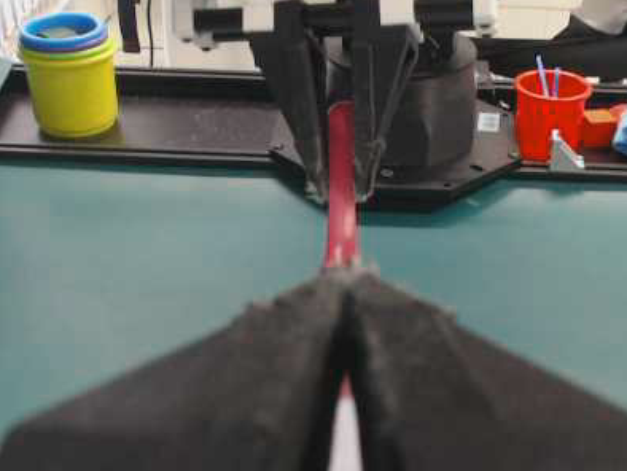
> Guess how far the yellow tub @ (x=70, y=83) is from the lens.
The yellow tub @ (x=70, y=83) sits about 0.80 m away.
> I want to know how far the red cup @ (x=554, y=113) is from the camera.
Roughly 0.81 m from the viewpoint.
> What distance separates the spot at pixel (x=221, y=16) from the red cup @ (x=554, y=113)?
About 0.48 m.
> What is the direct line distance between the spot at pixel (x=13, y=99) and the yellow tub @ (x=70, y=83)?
Estimated: 0.11 m.
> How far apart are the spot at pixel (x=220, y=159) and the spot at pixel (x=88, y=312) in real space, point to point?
0.21 m or so.
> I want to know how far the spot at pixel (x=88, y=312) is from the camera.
Roughly 0.62 m from the viewpoint.
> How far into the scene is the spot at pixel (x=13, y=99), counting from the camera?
That's 0.88 m.
